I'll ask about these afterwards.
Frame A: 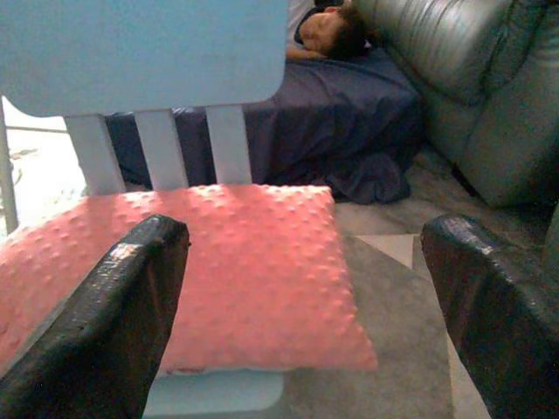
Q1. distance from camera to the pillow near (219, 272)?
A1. 360 millimeters.

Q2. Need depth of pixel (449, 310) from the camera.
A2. 89 millimeters.

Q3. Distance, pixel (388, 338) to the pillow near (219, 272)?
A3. 452 millimeters.

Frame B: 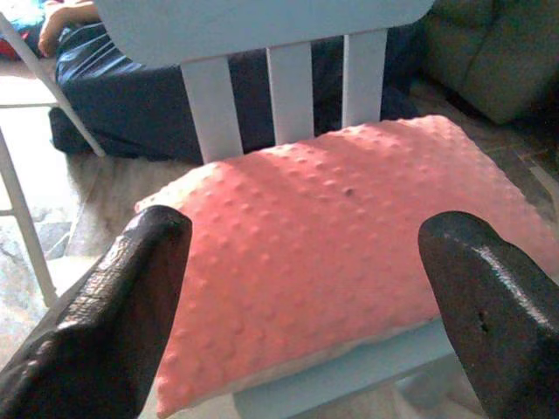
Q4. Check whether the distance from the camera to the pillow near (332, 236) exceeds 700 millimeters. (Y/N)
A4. N.

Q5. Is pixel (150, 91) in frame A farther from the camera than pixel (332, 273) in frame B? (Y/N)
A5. Y.

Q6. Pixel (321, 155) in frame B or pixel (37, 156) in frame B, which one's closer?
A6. Pixel (321, 155) in frame B.

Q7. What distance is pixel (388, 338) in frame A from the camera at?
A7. 673 millimeters.

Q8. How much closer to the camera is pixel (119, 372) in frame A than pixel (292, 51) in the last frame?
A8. 290 millimeters.

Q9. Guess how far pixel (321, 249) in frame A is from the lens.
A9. 389 millimeters.

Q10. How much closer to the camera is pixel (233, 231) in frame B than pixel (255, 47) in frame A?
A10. 73 millimeters.

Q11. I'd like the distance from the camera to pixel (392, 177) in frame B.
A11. 356 millimeters.

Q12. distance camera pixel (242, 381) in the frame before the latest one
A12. 345 millimeters.

